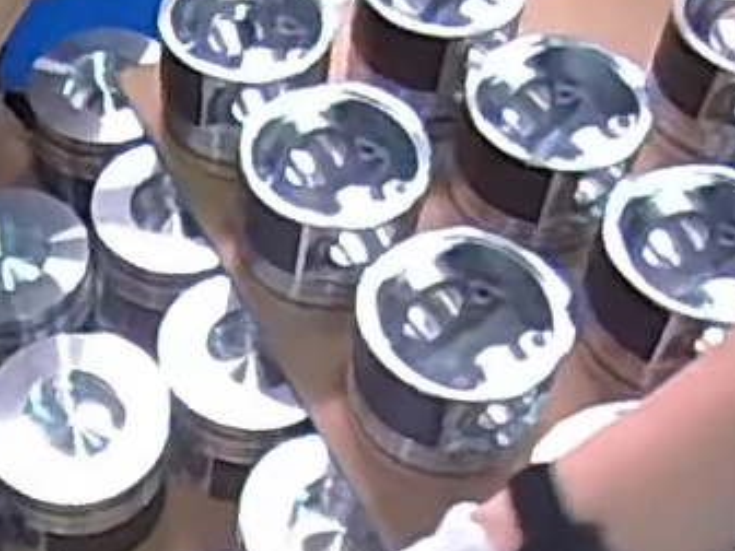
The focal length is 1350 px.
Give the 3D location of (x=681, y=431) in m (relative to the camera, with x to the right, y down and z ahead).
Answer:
(0.113, 0.057, 0.515)

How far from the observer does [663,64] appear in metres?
0.997

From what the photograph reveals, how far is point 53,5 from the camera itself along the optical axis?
1.184 metres

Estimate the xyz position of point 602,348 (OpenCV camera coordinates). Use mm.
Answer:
(136, 42, 818)

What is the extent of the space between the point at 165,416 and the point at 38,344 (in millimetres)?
90

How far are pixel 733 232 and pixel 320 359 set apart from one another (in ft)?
0.845

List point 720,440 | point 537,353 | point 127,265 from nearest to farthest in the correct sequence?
point 720,440 < point 537,353 < point 127,265

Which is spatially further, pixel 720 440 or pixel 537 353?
pixel 537 353

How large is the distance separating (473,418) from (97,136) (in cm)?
37.2

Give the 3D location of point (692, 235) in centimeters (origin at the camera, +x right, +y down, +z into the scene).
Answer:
(19.0, -2.5, 82.8)

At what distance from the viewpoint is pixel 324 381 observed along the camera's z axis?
81.9 cm

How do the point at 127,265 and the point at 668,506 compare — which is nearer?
the point at 668,506

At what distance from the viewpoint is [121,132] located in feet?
3.110

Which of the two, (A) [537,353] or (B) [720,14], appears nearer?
(A) [537,353]

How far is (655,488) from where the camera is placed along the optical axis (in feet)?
1.710

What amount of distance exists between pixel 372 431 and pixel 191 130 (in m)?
0.251

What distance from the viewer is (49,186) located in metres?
1.007

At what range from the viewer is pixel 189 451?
2.716 ft

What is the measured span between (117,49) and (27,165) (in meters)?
0.115

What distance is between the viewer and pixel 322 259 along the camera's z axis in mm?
797

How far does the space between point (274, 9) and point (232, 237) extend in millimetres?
162

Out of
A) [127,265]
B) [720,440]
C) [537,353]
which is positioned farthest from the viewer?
[127,265]

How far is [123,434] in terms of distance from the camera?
826 millimetres
